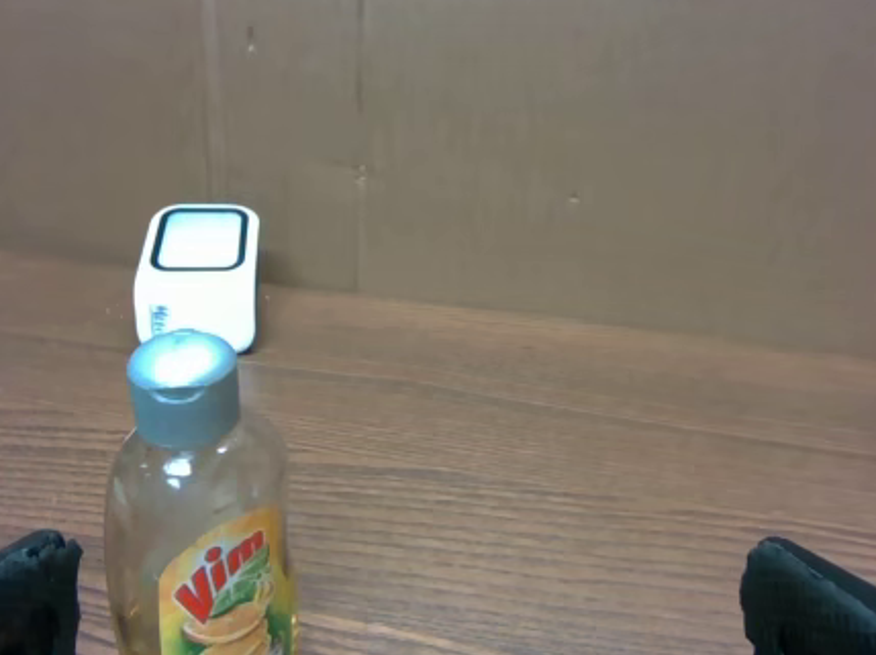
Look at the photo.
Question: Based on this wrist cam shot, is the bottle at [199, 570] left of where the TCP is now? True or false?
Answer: True.

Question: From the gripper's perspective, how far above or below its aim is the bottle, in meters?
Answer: 0.083 meters down in the tool frame.

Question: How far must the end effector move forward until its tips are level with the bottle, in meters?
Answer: 0.083 meters more.

